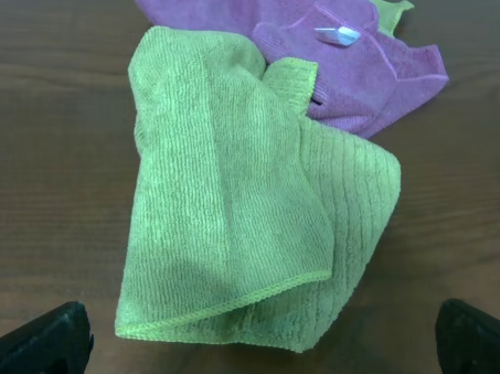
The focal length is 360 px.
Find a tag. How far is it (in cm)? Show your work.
Position in the image: (342, 36)
Edges: (317, 36), (360, 36)
Size in pixels = 360 - 317 = 43 px
Physical size ~ 3.5 cm
Depth = focal length * physical size / size in pixels = 360 * 3.5 / 43 = 29.3 cm
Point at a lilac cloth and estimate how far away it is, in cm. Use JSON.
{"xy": [382, 76], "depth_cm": 29.0}
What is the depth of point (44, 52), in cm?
29.4
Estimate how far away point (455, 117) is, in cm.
30.5
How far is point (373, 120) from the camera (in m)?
0.274
